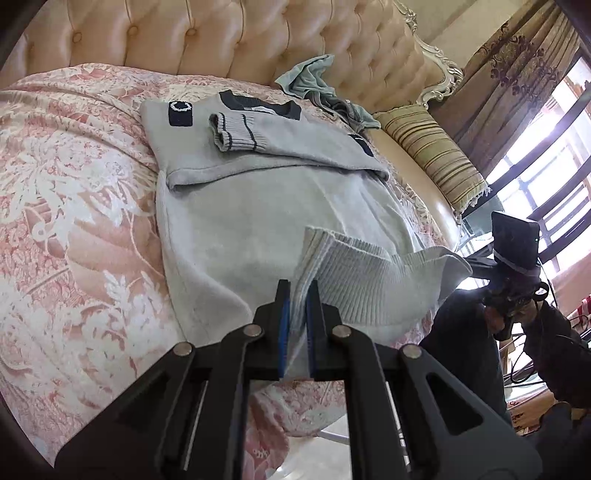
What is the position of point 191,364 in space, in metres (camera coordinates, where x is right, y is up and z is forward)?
(-0.036, -0.044, 0.063)

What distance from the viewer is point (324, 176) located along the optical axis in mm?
269

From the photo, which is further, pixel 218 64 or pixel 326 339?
pixel 218 64

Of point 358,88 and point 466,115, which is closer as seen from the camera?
point 358,88

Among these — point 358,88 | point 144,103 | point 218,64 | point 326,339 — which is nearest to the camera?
point 326,339

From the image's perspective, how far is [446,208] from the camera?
0.664m

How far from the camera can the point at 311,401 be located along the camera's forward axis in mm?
142

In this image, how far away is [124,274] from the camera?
0.363ft

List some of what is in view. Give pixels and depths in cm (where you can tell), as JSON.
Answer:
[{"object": "striped cushion", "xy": [432, 151], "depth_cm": 72.1}, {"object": "pink floral bedspread", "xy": [73, 221]}, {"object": "ribbed hem", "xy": [354, 273]}, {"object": "grey sweater", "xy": [258, 206], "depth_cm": 19.8}, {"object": "teal garment", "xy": [313, 79], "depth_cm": 49.1}, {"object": "tufted cream headboard", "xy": [222, 41]}]

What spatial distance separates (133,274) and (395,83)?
104.6cm

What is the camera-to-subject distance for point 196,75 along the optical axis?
35.4cm

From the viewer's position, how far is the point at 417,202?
17.04 inches

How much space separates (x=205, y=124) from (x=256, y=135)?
2.45 inches

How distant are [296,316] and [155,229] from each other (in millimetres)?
118

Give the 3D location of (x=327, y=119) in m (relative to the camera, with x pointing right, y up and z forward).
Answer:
(0.068, 0.264, 0.464)

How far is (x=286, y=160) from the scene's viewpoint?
0.245 metres

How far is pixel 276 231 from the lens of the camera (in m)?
0.193

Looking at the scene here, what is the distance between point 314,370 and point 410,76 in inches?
44.14
